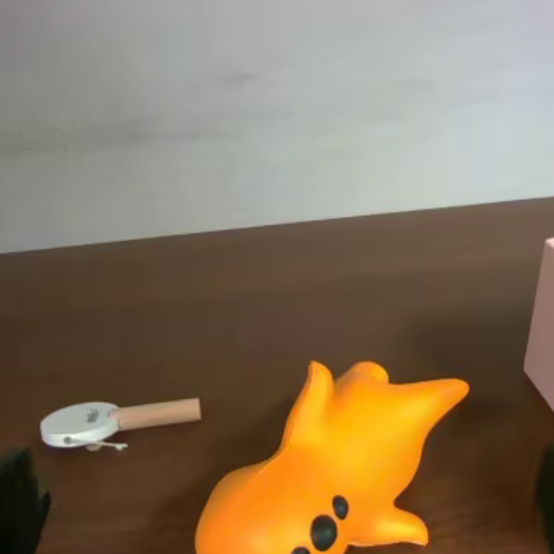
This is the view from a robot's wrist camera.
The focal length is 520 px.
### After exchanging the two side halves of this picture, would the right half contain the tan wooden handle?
Yes

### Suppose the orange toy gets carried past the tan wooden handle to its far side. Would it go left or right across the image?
Left

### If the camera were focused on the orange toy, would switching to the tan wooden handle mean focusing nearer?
No

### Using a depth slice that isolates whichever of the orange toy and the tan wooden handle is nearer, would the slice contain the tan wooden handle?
No

